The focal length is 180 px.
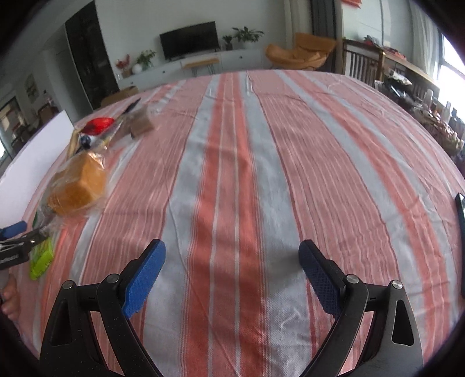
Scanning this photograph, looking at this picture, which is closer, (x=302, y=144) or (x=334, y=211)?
(x=334, y=211)

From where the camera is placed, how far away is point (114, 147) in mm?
232

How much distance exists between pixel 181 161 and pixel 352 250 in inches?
7.22

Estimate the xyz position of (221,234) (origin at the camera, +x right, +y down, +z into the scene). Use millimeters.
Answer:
(-6, 31, 128)

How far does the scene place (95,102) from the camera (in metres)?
2.394

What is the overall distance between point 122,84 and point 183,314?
132.98 inches

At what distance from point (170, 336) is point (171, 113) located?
0.323 m

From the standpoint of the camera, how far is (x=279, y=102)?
0.877ft

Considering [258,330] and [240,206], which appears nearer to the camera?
[258,330]

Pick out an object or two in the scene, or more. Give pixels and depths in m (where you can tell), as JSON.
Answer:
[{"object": "red packet", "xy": [99, 124], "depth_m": 0.243}, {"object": "loaf", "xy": [78, 185], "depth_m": 0.135}, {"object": "dark phone", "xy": [461, 211]}, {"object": "brown snack", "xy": [140, 121], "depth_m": 0.246}]

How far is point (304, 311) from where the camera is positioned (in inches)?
3.31

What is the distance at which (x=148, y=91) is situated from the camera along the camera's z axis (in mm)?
474

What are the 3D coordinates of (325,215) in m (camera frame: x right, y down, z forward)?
(0.074, 0.018, 0.126)

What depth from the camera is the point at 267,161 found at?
0.568ft

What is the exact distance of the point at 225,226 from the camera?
0.434ft

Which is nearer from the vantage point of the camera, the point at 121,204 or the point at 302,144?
the point at 121,204

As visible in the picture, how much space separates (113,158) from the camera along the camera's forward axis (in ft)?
0.748

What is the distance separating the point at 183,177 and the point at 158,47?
3.060 m
